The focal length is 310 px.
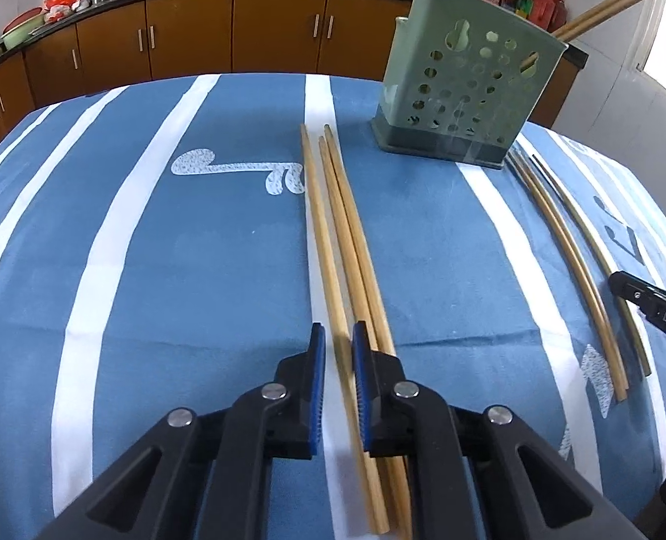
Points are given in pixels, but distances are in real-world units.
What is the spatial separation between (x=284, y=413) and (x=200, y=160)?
0.19 meters

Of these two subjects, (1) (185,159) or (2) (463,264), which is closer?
(2) (463,264)

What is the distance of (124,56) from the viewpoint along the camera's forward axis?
0.86m

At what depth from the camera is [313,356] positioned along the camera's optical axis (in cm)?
9.8

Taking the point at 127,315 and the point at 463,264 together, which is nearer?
the point at 127,315

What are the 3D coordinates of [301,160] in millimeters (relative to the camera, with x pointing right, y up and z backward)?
(-24, 80, -213)

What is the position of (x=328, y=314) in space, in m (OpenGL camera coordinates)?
(-0.002, -0.021, -0.144)

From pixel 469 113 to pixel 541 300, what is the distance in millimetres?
156

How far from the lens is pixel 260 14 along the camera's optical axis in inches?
34.99

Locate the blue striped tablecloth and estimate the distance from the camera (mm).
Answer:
[191,257], 152 mm

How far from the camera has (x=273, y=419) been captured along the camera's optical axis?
72mm

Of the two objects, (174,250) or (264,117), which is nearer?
(174,250)

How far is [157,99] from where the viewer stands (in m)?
0.26

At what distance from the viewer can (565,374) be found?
137 mm

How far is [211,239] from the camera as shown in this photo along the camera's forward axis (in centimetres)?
16.0

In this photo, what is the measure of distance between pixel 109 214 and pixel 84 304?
0.221ft

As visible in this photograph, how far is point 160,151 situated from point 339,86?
0.715 ft

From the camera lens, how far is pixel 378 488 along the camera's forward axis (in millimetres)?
97
